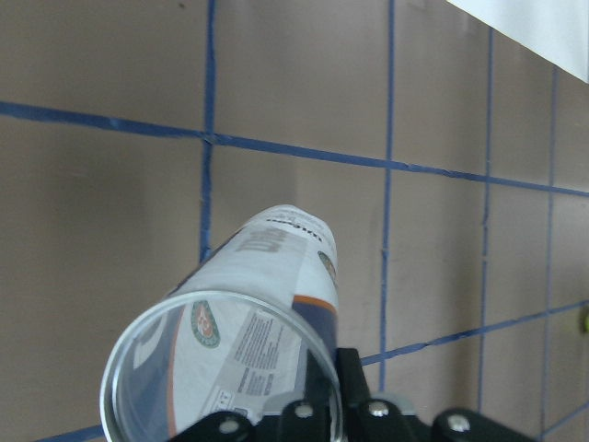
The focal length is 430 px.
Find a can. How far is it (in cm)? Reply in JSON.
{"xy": [230, 341], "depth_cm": 19.9}
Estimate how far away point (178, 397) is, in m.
0.18
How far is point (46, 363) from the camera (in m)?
0.31
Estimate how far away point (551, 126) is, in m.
0.81
